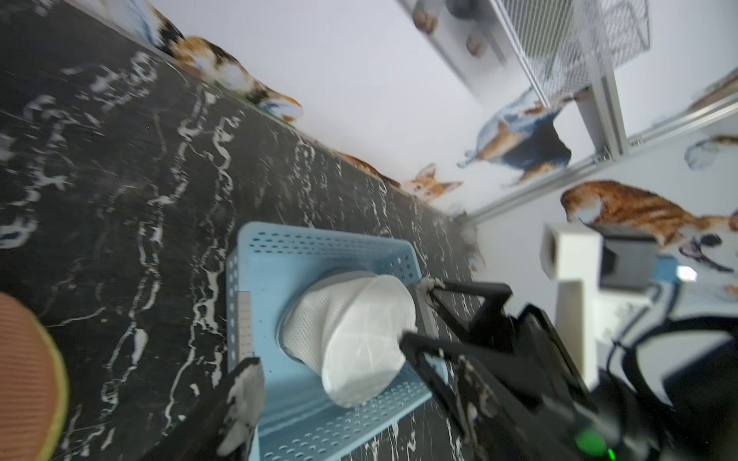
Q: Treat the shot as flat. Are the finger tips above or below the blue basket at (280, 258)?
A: The finger tips appear below the blue basket at (280, 258) in the shot.
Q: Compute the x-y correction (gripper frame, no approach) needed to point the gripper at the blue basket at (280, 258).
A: Shift 10.7 centimetres to the left and 10.4 centimetres down.
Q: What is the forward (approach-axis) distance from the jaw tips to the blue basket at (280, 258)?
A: 22.6 centimetres more.
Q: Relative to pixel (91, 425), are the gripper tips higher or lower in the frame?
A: In the frame, the gripper tips appear higher than pixel (91, 425).
